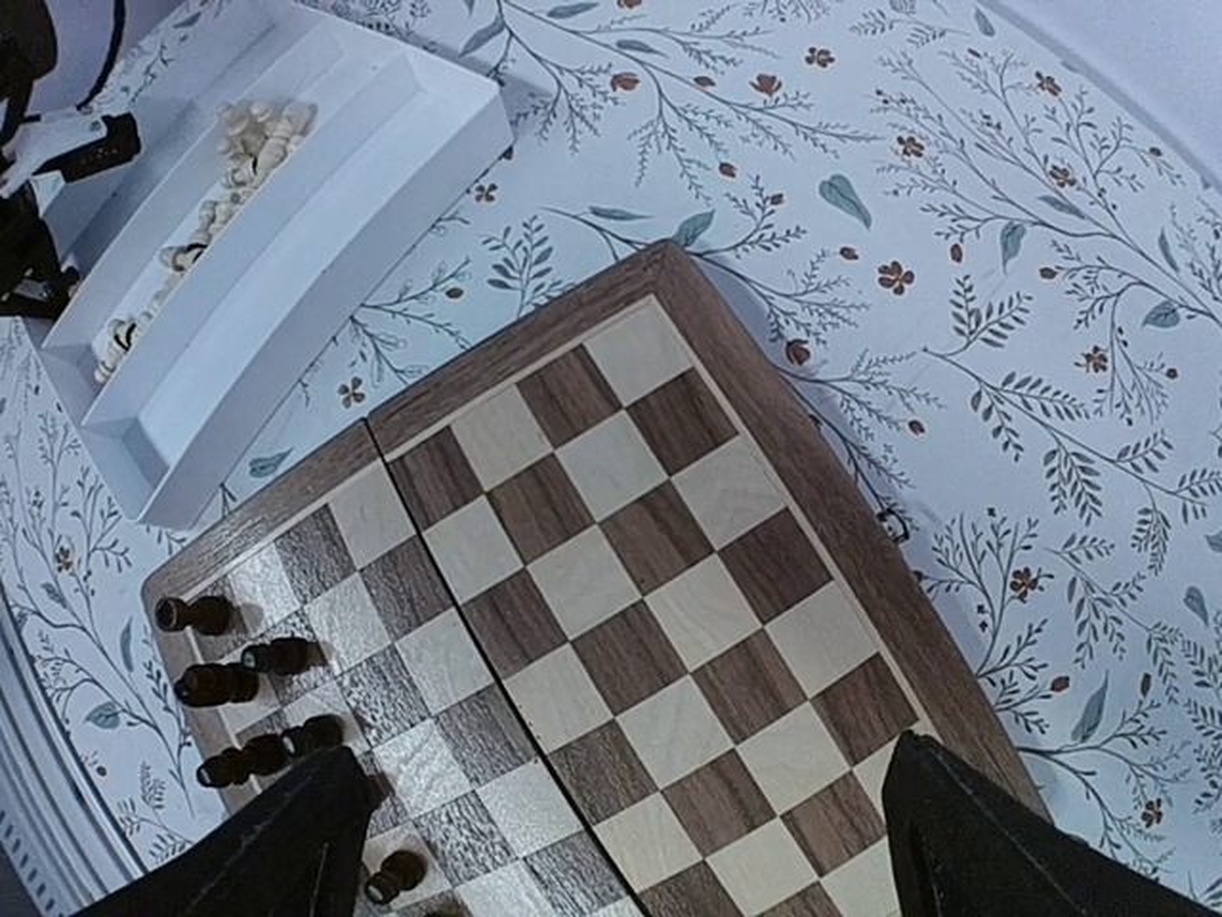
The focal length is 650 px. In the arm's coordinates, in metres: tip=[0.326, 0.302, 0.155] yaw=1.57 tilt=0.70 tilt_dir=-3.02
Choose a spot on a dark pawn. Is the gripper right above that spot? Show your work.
Dark pawn: pixel (210, 612)
Where the gripper would land: (657, 697)
Gap right in the image: about -0.177 m
Gap up in the image: about 0.024 m
Image right, in the arm's axes = (cos(yaw), sin(yaw)) = (cos(1.57), sin(1.57)) = (0.001, 1.000)
Image up, in the arm's axes = (-sin(yaw), cos(yaw)) = (-1.000, 0.001)
Move = gap right * image right + gap up * image up = -0.177 * (0.001, 1.000) + 0.024 * (-1.000, 0.001) = (-0.024, -0.177) m
New position = tip + move = (0.326, 0.302) + (-0.024, -0.177) = (0.302, 0.125) m
Distance to move = sqrt((-0.024)^2 + (-0.177)^2) = 0.179 m
Lined up (within 0.02 m)? 0.179 >= 0.02, so no
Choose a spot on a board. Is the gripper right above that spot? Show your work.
Board: pixel (604, 600)
Where the gripper would land: (657, 697)
Gap right in the image: about -0.017 m
Gap up in the image: about 0.033 m
Image right, in the arm's axes = (cos(yaw), sin(yaw)) = (cos(1.57), sin(1.57)) = (0.001, 1.000)
Image up, in the arm's axes = (-sin(yaw), cos(yaw)) = (-1.000, 0.001)
Move = gap right * image right + gap up * image up = -0.017 * (0.001, 1.000) + 0.033 * (-1.000, 0.001) = (-0.033, -0.017) m
New position = tip + move = (0.326, 0.302) + (-0.033, -0.017) = (0.293, 0.285) m
Distance to move = sqrt((-0.033)^2 + (-0.017)^2) = 0.037 m
Lined up (within 0.02 m)? 0.037 >= 0.02, so no
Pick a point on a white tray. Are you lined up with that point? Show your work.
White tray: pixel (409, 125)
Where the gripper would land: (657, 697)
Gap right in the image: about -0.122 m
Gap up in the image: about 0.278 m
Image right, in the arm's axes = (cos(yaw), sin(yaw)) = (cos(1.57), sin(1.57)) = (0.001, 1.000)
Image up, in the arm's axes = (-sin(yaw), cos(yaw)) = (-1.000, 0.001)
Move = gap right * image right + gap up * image up = -0.122 * (0.001, 1.000) + 0.278 * (-1.000, 0.001) = (-0.278, -0.122) m
New position = tip + move = (0.326, 0.302) + (-0.278, -0.122) = (0.048, 0.180) m
Distance to move = sqrt((-0.278)^2 + (-0.122)^2) = 0.304 m
Lined up (within 0.02 m)? 0.304 >= 0.02, so no
